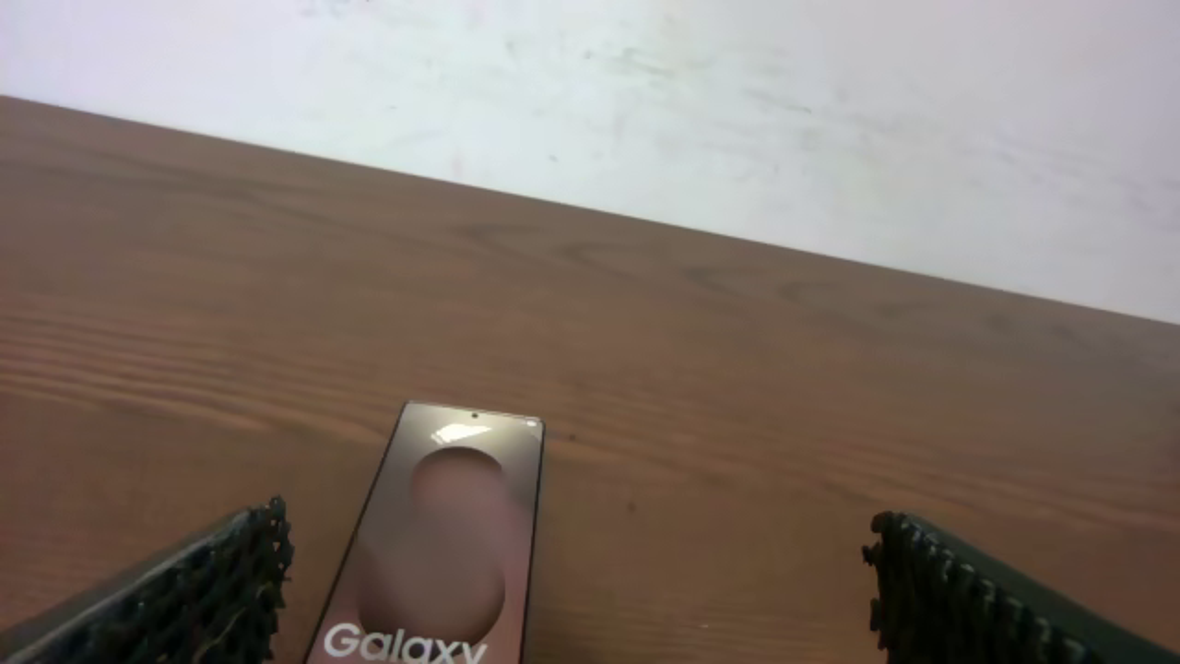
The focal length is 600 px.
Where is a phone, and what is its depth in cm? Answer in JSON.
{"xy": [428, 600], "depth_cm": 23.7}
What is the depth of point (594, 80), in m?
0.543
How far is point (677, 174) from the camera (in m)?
0.598
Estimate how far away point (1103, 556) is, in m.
0.357
